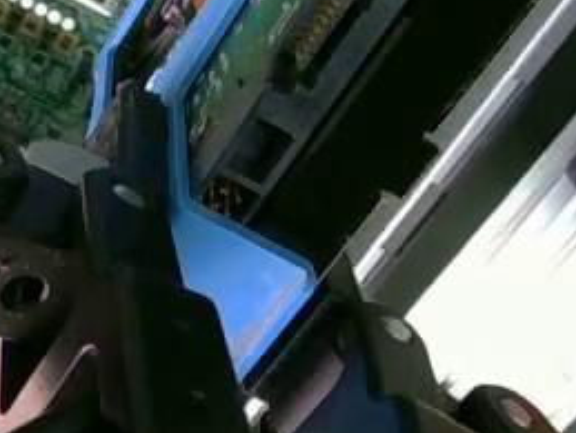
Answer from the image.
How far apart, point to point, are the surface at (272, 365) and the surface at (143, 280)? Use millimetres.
Approx. 50 mm
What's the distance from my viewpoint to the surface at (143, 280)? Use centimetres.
Approx. 9.6 cm
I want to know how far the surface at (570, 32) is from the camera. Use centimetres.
Approx. 30.4 cm
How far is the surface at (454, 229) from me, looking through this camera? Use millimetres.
Approx. 331 mm
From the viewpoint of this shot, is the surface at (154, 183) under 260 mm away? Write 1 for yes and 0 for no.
1
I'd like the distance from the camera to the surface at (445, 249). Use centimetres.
Approx. 33.4 cm
